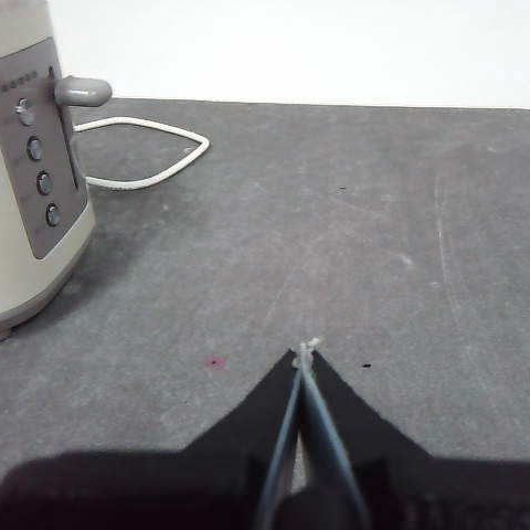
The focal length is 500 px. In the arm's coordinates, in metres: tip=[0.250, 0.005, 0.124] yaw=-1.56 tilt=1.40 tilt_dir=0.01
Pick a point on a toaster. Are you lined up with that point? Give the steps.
Toaster: pixel (9, 188)
Going straight down, the gripper lands: below the image
Offset right in the image ≈ -0.155 m
Offset up in the image ≈ 0.141 m
Image right, in the arm's axes = (cos(yaw), sin(yaw)) = (cos(-1.56), sin(-1.56)) = (0.011, -1.000)
Image up, in the arm's axes = (-sin(yaw), cos(yaw)) = (1.000, 0.011)
Move = offset right × image right + offset up × image up = -0.155 × (0.011, -1.000) + 0.141 × (1.000, 0.011) = (0.139, 0.157) m
Target = tip + move = (0.250, 0.005) + (0.139, 0.157) = (0.389, 0.162) m
Length of the move = √(0.139² + 0.157²) = 0.210 m
Lined up (within 0.02 m)? 0.210 ≥ 0.02, so no
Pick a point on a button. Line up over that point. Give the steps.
Button: pixel (35, 149)
Going straight down, the gripper lands: below the image
Offset right in the image ≈ -0.152 m
Offset up in the image ≈ 0.170 m
Image right, in the arm's axes = (cos(yaw), sin(yaw)) = (cos(-1.56), sin(-1.56)) = (0.011, -1.000)
Image up, in the arm's axes = (-sin(yaw), cos(yaw)) = (1.000, 0.011)
Move = offset right × image right + offset up × image up = -0.152 × (0.011, -1.000) + 0.170 × (1.000, 0.011) = (0.168, 0.154) m
Target = tip + move = (0.250, 0.005) + (0.168, 0.154) = (0.418, 0.159) m
Length of the move = √(0.168² + 0.154²) = 0.228 m
Lined up before the move (within 0.02 m)? 0.228 ≥ 0.02, so no
